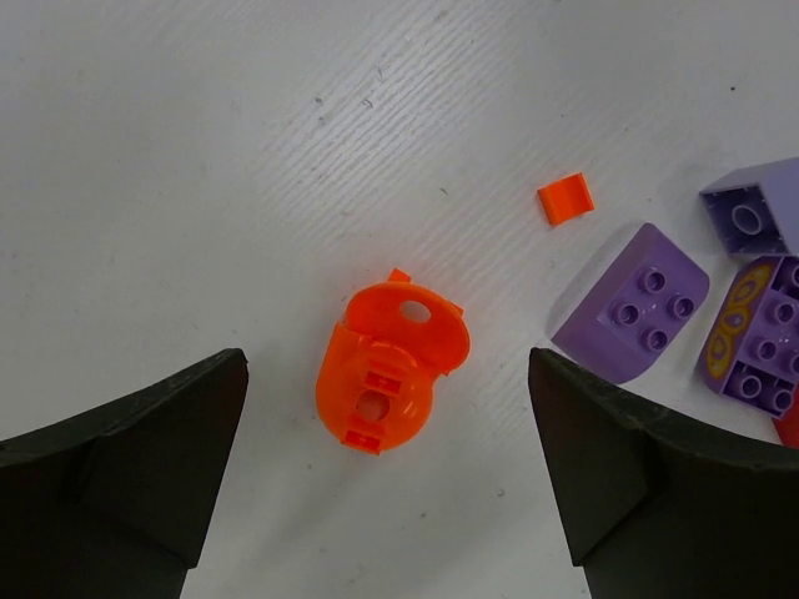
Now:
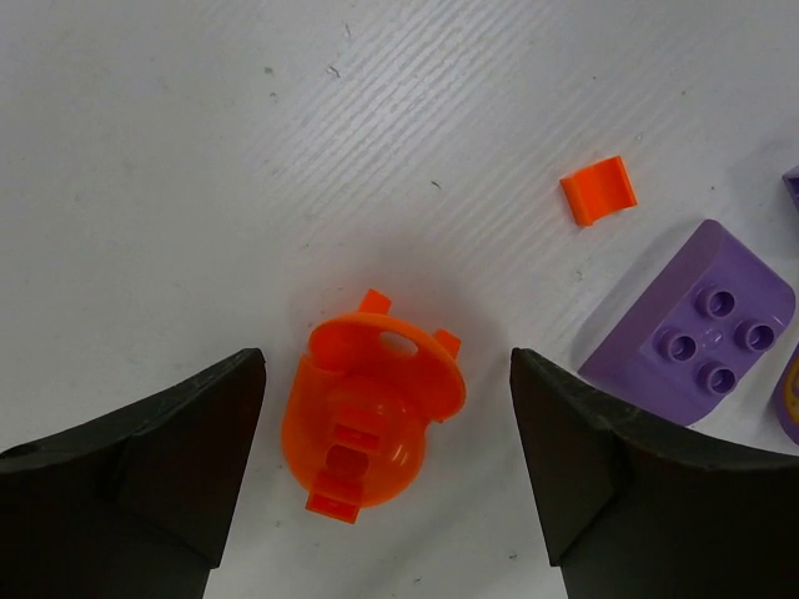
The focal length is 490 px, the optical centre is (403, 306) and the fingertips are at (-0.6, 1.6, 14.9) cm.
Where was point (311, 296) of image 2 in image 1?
[344, 275]
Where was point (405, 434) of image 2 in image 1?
[417, 388]
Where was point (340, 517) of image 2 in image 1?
[368, 450]
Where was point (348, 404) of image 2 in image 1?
[374, 361]
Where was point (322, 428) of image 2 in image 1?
[353, 381]
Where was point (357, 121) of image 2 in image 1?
[385, 141]
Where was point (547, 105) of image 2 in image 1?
[527, 134]
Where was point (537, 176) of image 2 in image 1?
[520, 187]
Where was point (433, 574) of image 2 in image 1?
[438, 510]
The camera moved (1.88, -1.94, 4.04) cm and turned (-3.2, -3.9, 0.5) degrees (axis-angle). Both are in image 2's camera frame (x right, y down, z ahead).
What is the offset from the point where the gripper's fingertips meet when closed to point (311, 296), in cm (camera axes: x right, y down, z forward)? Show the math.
In image 1: (344, 275)
Lens distortion: small
With the camera's turn undone = (344, 275) rotated by (3.2, 3.9, -0.5) degrees = (377, 248)
Disparity in x = 377 - 311 = 66 px
Pixels from centre = 377 - 403 = -26 px
Depth = (focal length × move right - pixels from centre × move ahead) / disparity = (490 × 1.88 - (-26) × 4.04) / 66 = (921.2 - (-105.04)) / 66 = 1026.24 / 66 = 15.5 cm
Right of the camera = (x - centre x) × depth / focal length = (311 - 403) × 15.5 / 490 = -2.9 cm
Down from the camera = (y - centre y) × depth / focal length = (296 - 306) × 15.5 / 490 = -0.3 cm
From the fingertips = (right, down, depth) - fingertips = (-2.9, -0.3, 15.5) - (-0.6, 1.6, 14.9) = (-2.3, -1.9, 0.6) cm
Between the fingers? no
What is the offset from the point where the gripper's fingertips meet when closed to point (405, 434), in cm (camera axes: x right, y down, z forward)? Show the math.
In image 1: (417, 388)
Lens distortion: small
With the camera's turn undone = (417, 388) rotated by (3.2, 3.9, -0.5) degrees = (451, 360)
Disparity in y = 360 - 434 = -74 px
Pixels from centre = 360 - 306 = 54 px
Depth = (focal length × move down - pixels from centre × move ahead) / disparity = (490 × (-1.94) - 54 × 4.04) / (-74) = (-950.6 - 218.16) / (-74) = -1168.76 / (-74) = 15.8 cm
Right of the camera = (x - centre x) × depth / focal length = (405 - 403) × 15.8 / 490 = 0.1 cm
Down from the camera = (y - centre y) × depth / focal length = (434 - 306) × 15.8 / 490 = 4.1 cm
From the fingertips = (right, down, depth) - fingertips = (0.1, 4.1, 15.8) - (-0.6, 1.6, 14.9) = (0.7, 2.5, 0.9) cm
Between the fingers? no
